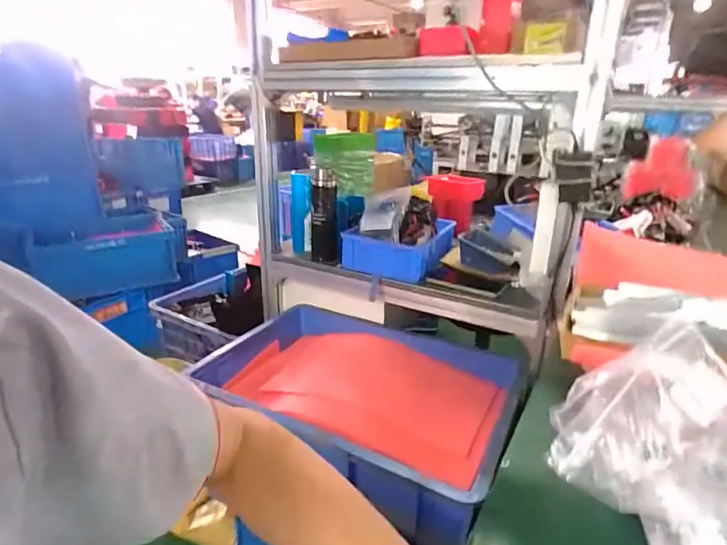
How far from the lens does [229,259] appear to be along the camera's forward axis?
279.3cm

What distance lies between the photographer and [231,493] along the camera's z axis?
0.345 metres

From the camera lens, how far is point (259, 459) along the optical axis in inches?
13.86

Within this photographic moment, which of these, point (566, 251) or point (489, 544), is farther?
point (566, 251)

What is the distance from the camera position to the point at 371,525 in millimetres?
321

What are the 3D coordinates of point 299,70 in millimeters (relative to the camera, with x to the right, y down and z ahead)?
(-136, -432, 958)

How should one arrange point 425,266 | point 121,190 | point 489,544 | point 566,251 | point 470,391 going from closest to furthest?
point 489,544
point 566,251
point 470,391
point 425,266
point 121,190

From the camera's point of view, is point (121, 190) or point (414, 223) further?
point (121, 190)

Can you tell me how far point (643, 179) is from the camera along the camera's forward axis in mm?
2064

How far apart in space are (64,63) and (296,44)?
5.887 feet

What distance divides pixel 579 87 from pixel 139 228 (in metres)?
1.928

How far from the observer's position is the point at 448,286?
0.979 m

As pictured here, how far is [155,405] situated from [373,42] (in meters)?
0.793

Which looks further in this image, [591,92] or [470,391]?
[470,391]

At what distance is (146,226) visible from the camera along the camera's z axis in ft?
6.752

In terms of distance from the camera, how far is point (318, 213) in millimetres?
1111

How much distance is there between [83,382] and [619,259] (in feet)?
3.239

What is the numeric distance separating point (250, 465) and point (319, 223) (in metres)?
0.823

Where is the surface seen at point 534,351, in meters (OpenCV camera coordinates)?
(0.339, 0.157, 0.889)

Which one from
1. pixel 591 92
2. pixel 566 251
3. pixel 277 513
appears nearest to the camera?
pixel 277 513

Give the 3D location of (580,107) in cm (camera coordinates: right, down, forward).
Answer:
(35.9, -27.4, 74.4)

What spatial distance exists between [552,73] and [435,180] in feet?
1.943

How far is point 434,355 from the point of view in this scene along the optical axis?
1.064 m
